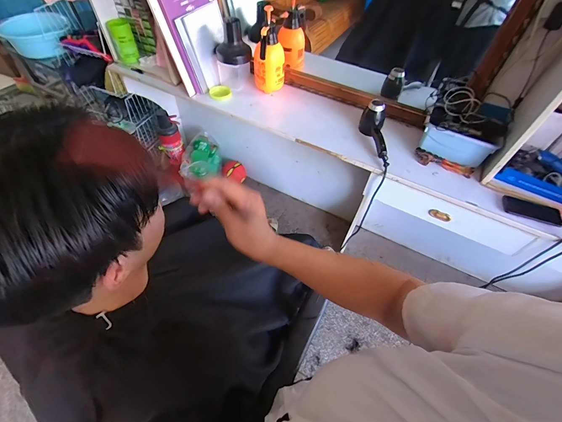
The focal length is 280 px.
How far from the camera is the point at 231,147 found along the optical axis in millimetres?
1852

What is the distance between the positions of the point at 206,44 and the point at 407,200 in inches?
40.39

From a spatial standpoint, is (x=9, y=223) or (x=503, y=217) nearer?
(x=9, y=223)

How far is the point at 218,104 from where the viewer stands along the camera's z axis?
1.177m

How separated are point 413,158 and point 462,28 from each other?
1.244 metres

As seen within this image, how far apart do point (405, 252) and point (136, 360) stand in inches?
60.17

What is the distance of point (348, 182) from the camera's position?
146.8cm

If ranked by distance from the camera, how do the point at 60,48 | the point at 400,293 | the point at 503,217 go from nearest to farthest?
the point at 400,293, the point at 503,217, the point at 60,48

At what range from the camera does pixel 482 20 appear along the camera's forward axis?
157.1 cm

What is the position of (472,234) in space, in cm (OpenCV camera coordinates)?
(67.0, 8.3, 97.3)

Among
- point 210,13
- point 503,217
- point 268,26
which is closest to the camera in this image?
point 503,217

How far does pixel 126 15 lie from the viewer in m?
1.227

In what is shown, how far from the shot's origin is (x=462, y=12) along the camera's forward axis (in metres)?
1.597

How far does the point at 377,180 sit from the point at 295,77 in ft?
2.034

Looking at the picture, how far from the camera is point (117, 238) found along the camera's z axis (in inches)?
10.82

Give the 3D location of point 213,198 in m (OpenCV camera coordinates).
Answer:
(-0.081, -0.014, 0.329)

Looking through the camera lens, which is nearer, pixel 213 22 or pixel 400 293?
pixel 400 293

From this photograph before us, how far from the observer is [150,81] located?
1252mm

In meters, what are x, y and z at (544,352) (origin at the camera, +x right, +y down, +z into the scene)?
(0.177, 0.095, 0.187)

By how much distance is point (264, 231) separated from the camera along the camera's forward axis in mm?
343

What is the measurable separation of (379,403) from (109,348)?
1.175 ft

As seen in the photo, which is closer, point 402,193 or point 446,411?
point 446,411

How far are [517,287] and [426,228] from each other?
1.793 feet
